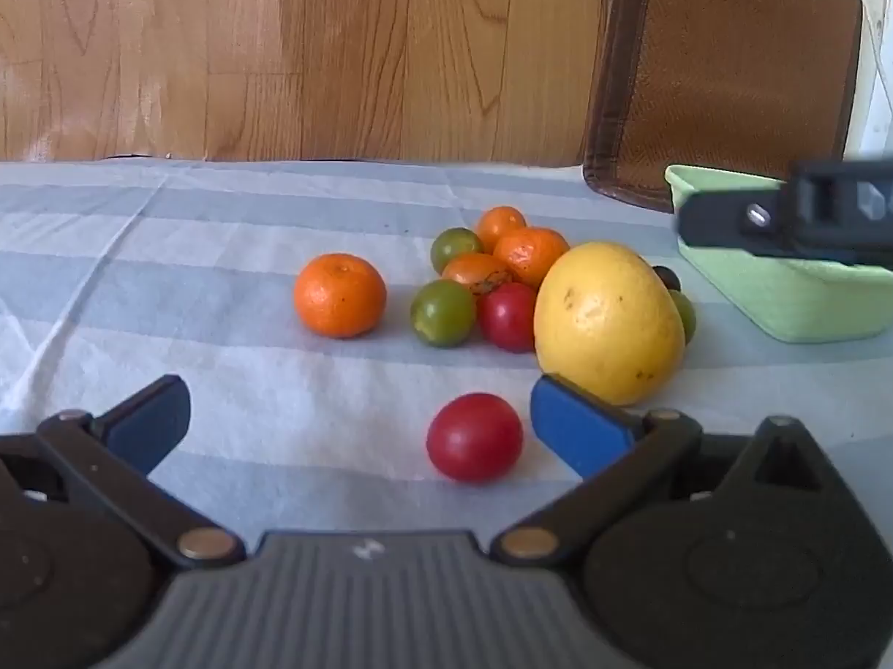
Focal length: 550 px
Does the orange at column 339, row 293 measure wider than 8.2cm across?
No
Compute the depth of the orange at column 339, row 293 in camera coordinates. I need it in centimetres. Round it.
22cm
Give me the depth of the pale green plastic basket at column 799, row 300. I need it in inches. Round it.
9in
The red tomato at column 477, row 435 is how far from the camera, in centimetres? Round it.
16cm
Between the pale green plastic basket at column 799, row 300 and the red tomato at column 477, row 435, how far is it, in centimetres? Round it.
20cm
